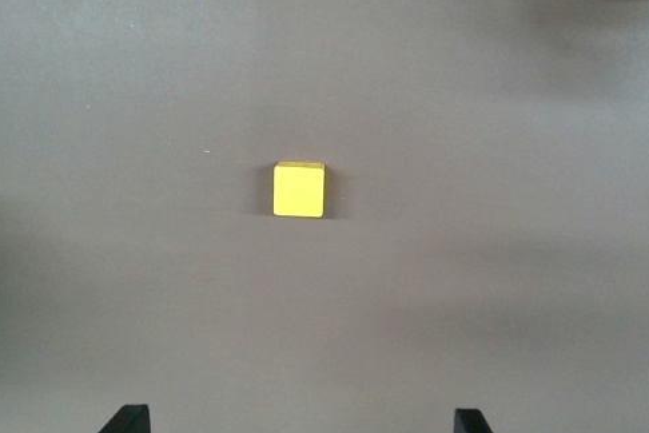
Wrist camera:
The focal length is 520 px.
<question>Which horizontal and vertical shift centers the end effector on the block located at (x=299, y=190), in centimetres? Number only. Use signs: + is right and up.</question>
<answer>(-2.7, 6.1)</answer>
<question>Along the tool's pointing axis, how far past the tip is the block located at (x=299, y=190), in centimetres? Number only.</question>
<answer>36.1</answer>
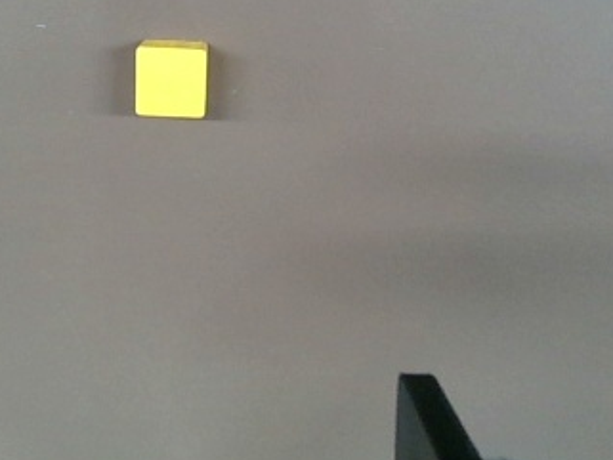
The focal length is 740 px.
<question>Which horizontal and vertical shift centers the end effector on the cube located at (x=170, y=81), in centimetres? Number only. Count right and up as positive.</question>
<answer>(-3.1, 4.7)</answer>
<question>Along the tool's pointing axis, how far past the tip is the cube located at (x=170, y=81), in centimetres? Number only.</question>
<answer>36.6</answer>
